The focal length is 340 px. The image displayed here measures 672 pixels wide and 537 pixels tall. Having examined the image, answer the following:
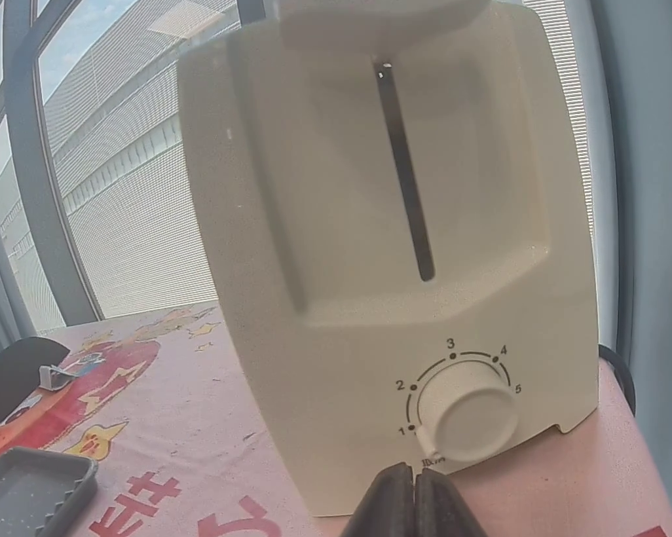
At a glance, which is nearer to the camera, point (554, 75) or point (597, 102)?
point (554, 75)

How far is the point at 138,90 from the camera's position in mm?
907

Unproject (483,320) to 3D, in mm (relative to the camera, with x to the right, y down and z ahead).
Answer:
(42, 15, 91)

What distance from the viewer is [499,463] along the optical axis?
10.8cm

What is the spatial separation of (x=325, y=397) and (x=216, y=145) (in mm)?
75

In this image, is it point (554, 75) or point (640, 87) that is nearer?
point (554, 75)

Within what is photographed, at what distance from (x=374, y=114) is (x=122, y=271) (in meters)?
1.389

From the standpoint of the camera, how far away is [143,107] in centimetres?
91.2

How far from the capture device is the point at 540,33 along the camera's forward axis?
3.21 inches

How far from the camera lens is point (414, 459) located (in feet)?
0.324

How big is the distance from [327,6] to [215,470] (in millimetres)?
196

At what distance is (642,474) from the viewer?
2.90 inches

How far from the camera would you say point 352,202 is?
0.285 feet

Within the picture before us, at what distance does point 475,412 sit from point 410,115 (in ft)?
0.272

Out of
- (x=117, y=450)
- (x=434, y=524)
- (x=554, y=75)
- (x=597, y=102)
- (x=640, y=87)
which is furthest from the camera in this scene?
(x=597, y=102)

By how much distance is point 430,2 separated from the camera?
0.254ft

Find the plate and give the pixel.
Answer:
(10, 513)

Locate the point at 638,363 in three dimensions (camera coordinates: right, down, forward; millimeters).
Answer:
(473, 147, 389)
